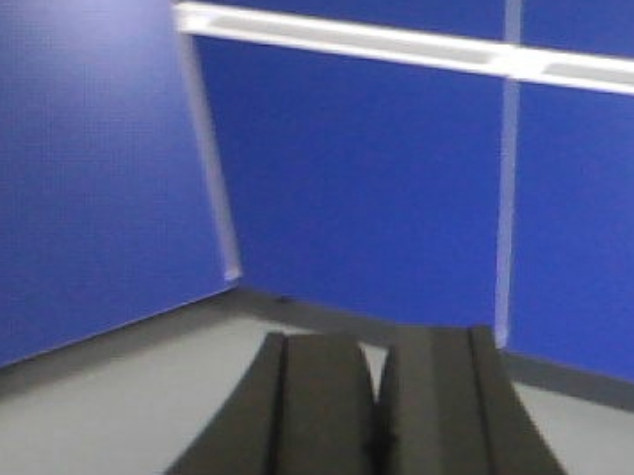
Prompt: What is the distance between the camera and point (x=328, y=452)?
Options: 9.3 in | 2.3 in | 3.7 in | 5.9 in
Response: 3.7 in

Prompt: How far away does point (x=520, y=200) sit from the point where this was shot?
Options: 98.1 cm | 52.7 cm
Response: 98.1 cm

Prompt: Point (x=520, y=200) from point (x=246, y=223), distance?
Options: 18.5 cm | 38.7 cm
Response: 38.7 cm

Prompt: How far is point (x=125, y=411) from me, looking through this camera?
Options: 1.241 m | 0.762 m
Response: 1.241 m

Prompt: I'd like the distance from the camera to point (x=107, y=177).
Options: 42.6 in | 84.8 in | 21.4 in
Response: 42.6 in

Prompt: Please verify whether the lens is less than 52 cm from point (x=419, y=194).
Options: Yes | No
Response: No

